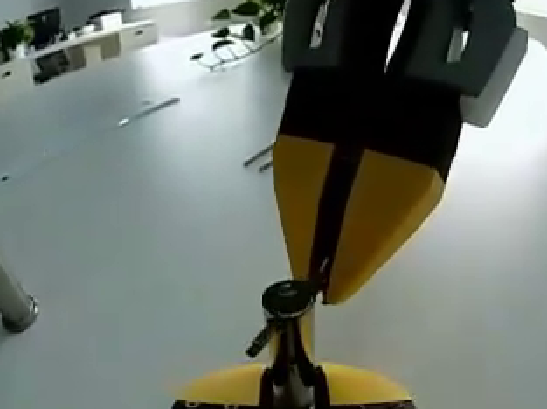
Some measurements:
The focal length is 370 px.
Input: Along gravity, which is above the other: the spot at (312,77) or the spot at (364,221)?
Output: the spot at (312,77)
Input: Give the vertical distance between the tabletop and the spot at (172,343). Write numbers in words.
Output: zero millimetres
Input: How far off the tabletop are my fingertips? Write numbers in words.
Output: twenty-three millimetres
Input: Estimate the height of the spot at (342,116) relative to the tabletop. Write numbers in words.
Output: ninety-nine millimetres
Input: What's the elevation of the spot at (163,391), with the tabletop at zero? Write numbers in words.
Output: zero millimetres
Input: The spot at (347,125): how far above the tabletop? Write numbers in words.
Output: ninety-seven millimetres
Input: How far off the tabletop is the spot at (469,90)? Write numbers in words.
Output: one hundred eleven millimetres
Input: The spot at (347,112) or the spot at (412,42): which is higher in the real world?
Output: the spot at (412,42)
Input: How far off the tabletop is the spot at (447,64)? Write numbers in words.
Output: one hundred seventeen millimetres
